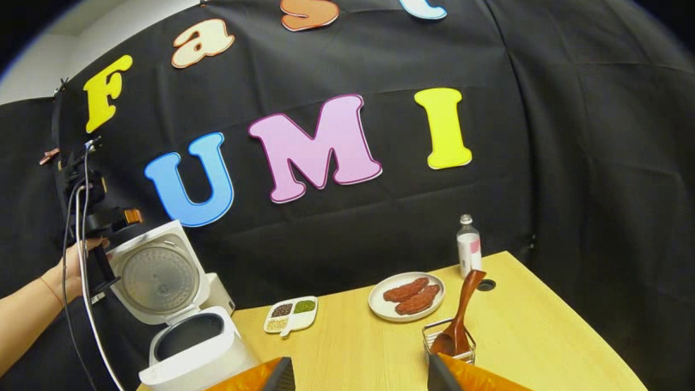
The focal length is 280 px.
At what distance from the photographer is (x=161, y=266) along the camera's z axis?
50.2 cm

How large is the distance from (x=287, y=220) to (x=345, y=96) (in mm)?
467

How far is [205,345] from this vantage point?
366 mm

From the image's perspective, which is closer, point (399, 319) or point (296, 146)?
point (399, 319)

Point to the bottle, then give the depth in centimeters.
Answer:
(468, 248), 62.3 centimeters

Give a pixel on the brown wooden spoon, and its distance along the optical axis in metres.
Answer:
(459,315), 0.387 metres

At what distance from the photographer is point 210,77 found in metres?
0.74

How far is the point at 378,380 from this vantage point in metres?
0.40

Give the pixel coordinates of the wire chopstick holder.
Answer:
(443,345)

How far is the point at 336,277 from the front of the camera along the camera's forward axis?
2.890ft

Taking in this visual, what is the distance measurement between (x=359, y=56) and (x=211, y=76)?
18.59 inches

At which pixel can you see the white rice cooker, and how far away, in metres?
(184, 328), 0.488 metres

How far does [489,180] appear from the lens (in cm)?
84.5

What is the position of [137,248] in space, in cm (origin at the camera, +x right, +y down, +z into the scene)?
(-47.2, 10.7, 47.0)

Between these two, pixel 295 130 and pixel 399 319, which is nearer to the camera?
pixel 399 319

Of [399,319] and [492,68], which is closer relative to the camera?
[399,319]

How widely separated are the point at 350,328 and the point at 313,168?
52.0 cm

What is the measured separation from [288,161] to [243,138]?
16.5 centimetres

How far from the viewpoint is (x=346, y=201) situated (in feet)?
2.75

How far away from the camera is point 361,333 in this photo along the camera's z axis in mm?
556

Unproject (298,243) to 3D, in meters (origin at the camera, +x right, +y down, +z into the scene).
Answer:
(-0.157, 0.171, 0.855)
